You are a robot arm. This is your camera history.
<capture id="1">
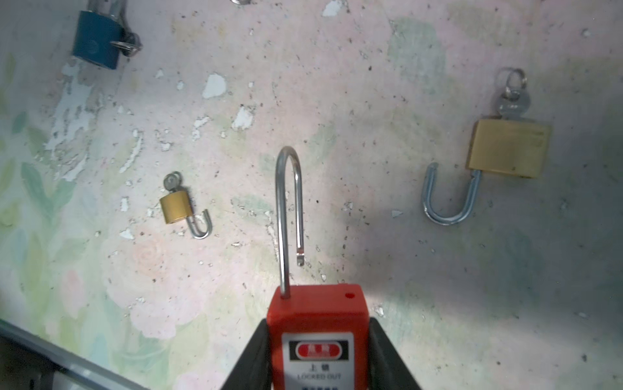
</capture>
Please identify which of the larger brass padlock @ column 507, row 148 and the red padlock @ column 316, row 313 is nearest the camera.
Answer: The red padlock
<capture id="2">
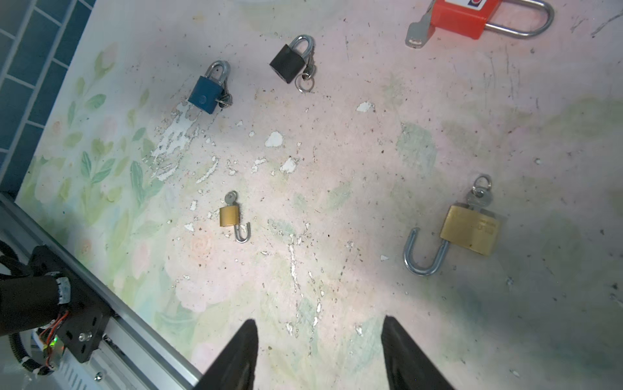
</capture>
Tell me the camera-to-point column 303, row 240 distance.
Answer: Approximately 0.219 m
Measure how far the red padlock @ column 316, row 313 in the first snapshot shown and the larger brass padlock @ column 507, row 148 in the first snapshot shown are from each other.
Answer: Approximately 0.131 m
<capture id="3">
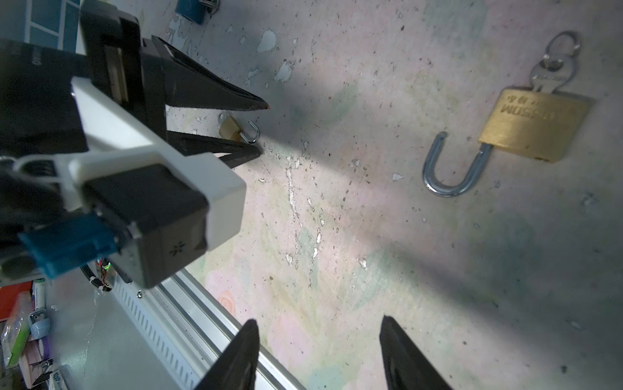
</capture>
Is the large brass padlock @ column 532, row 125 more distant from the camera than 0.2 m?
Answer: No
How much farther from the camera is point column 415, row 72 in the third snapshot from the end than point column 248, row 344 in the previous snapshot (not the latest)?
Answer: 0.060 m
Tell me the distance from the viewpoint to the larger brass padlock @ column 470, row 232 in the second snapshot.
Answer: Approximately 0.168 m
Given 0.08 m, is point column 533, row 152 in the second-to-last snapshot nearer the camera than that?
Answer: No
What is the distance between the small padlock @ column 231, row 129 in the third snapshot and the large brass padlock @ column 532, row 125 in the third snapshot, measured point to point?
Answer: Approximately 0.216 m
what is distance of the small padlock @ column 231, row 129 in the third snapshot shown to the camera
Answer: Approximately 0.210 m
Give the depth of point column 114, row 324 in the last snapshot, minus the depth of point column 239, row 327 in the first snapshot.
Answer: 0.191 m
